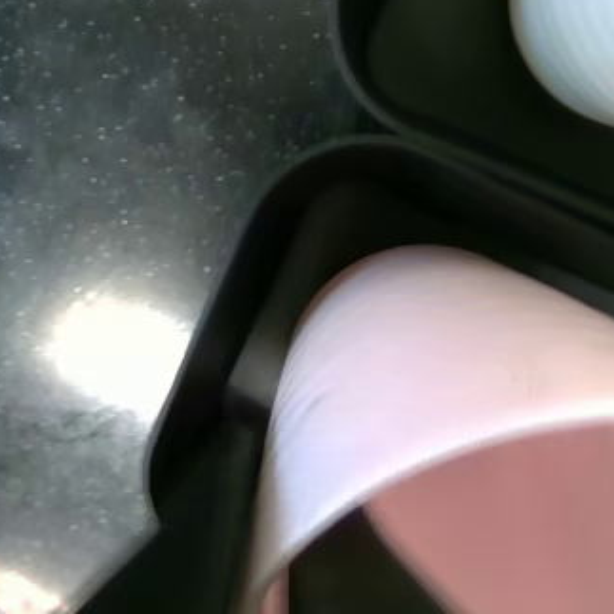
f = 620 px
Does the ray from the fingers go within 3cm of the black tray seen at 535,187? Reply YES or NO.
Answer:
NO.
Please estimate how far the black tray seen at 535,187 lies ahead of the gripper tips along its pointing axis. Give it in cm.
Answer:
Approximately 5.6cm.
